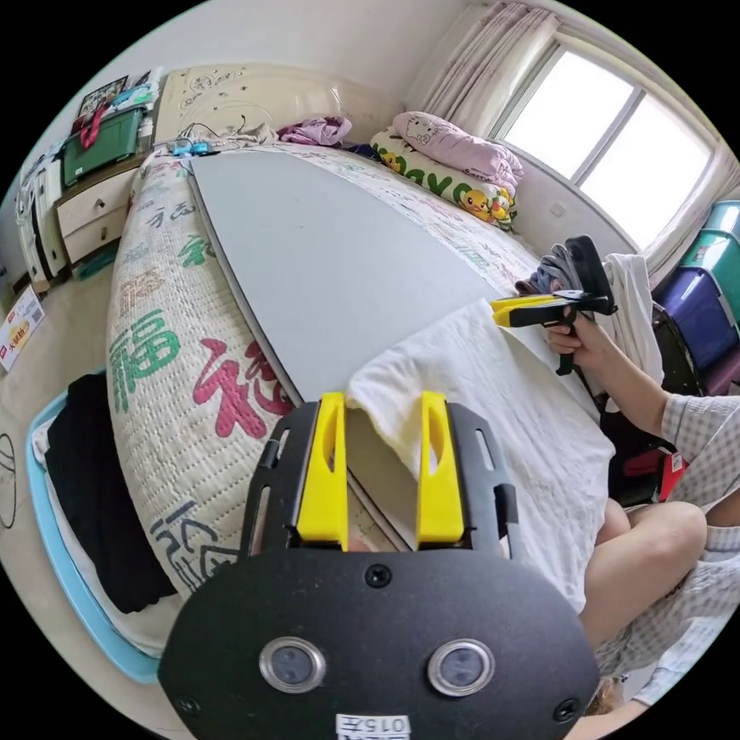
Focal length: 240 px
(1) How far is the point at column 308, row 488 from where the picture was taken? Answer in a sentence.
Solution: The camera is 7.1 centimetres from the point at column 308, row 488.
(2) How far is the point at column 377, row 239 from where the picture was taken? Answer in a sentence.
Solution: The camera is 39.9 centimetres from the point at column 377, row 239.
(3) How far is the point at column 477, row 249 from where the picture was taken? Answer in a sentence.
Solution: The camera is 62.8 centimetres from the point at column 477, row 249.
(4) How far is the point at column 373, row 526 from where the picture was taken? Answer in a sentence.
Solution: The camera is 14.7 centimetres from the point at column 373, row 526.
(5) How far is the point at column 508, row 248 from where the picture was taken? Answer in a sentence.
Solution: The camera is 87.6 centimetres from the point at column 508, row 248.
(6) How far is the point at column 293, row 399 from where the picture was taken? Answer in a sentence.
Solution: The camera is 18.7 centimetres from the point at column 293, row 399.
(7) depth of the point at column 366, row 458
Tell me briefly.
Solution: 16.5 centimetres or so.
